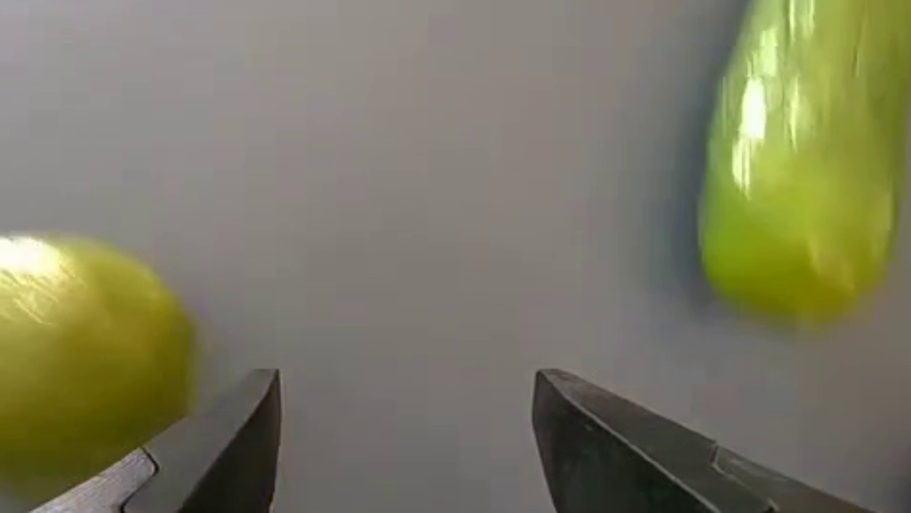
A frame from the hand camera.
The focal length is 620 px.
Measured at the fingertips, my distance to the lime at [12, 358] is 7.0 cm.
